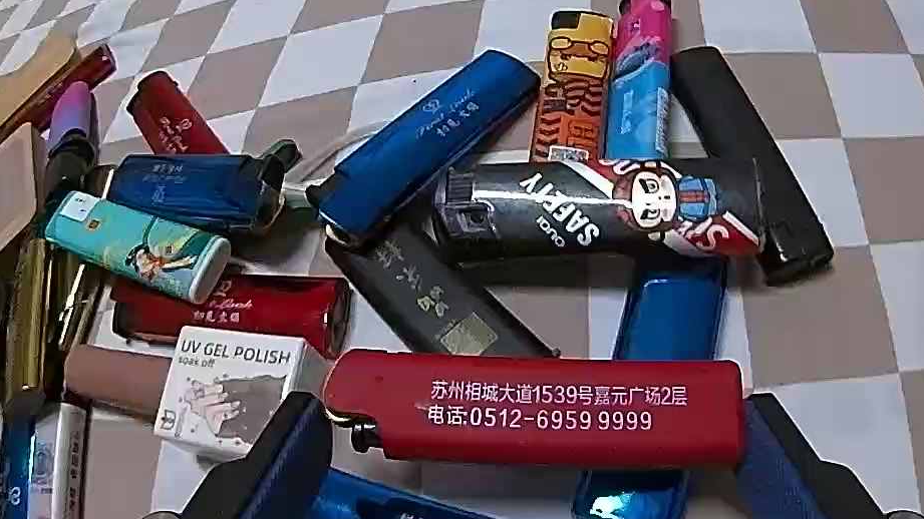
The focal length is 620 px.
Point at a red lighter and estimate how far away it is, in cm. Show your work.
Pixel: (538, 405)
Edge pixels: (532, 465), (535, 358)
Size in the image = sqrt((535 - 532)^2 + (465 - 358)^2) = 107 px
True size ≈ 2.0 cm
Depth = focal length * true size / size in the image = 620 * 2.0 / 107 = 11.6 cm
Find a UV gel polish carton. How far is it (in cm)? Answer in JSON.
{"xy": [231, 381], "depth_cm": 13.4}
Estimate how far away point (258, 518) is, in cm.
7.7
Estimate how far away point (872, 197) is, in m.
0.162
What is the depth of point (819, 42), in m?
0.194
